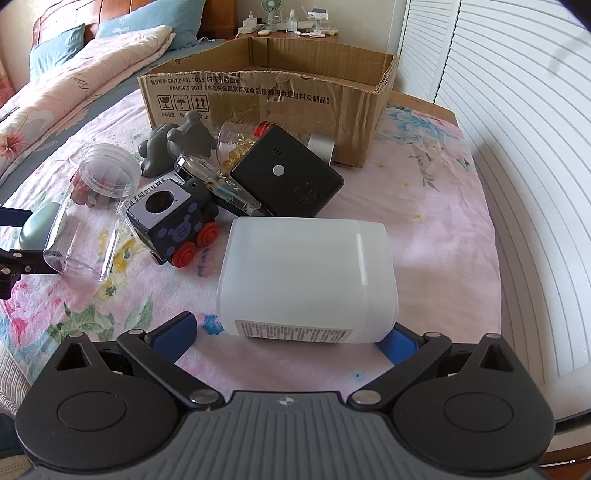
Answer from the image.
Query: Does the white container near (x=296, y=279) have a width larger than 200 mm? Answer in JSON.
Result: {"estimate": false}
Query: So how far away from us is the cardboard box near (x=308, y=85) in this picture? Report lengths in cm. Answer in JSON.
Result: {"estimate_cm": 18.5}
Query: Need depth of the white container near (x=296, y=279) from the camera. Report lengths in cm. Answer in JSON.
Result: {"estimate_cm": 12.5}
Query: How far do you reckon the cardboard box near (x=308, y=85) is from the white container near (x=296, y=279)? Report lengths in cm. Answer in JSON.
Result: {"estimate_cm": 15.4}
